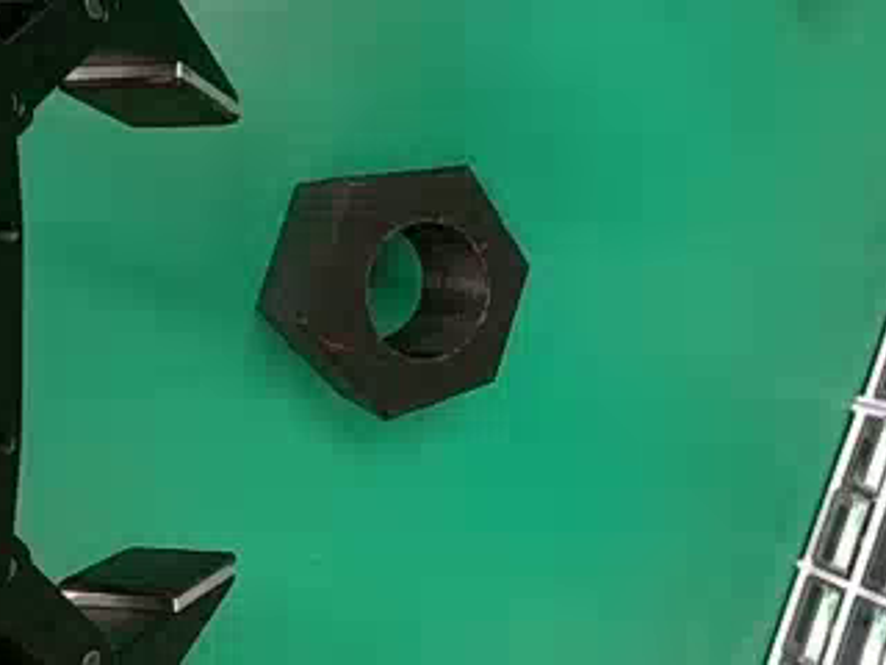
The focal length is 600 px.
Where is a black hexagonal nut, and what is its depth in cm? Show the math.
Pixel: (397, 372)
Opposite edges: (277, 248), (513, 319)
Apparent size = √((513 - 277)² + (319 - 248)²) = 246 px
Physical size ≈ 9.2 cm
Distance = focal length × physical size / apparent size = 600 × 9.2 / 246 = 22.4 cm
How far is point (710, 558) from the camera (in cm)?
47.0
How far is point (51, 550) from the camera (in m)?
0.200
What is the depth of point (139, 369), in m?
0.209
